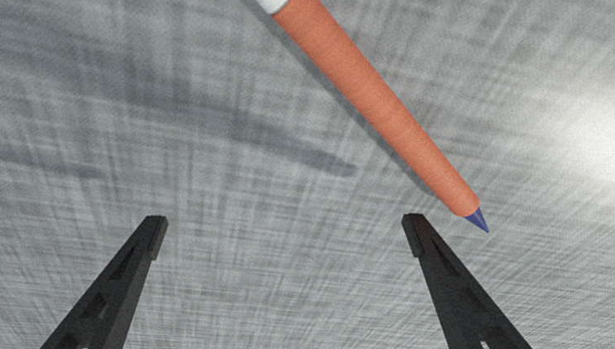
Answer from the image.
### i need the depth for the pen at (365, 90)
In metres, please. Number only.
0.085

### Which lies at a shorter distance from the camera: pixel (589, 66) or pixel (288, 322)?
pixel (589, 66)

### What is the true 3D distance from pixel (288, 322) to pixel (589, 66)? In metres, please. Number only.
0.176

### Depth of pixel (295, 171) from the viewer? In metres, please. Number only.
0.115

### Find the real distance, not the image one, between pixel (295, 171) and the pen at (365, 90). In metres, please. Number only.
0.041

